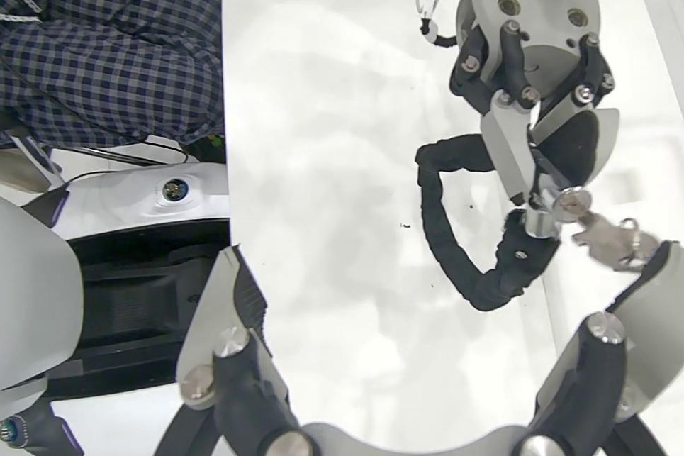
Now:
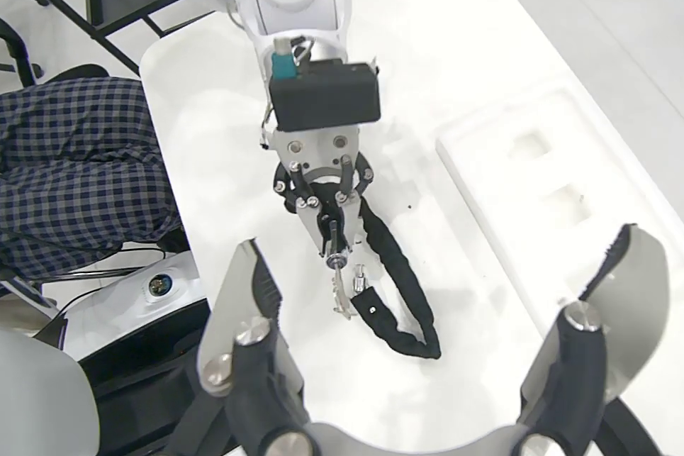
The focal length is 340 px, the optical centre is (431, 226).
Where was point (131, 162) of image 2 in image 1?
[182, 54]
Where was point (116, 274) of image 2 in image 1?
[132, 162]
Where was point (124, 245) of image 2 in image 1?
[149, 137]
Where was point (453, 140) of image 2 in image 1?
hidden
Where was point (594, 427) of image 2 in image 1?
on the gripper
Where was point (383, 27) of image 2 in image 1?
out of view
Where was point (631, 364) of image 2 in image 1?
on the gripper
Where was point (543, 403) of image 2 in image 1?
on the gripper
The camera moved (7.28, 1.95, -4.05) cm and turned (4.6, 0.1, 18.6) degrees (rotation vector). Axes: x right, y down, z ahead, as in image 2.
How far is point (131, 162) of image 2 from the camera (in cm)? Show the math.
Same point in image 1: (182, 54)
Lens distortion: too large to triangulate
Estimated depth ~ 62.1 cm
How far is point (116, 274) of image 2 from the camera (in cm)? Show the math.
Same point in image 1: (132, 162)
Lens distortion: too large to triangulate
Estimated depth ~ 75.5 cm
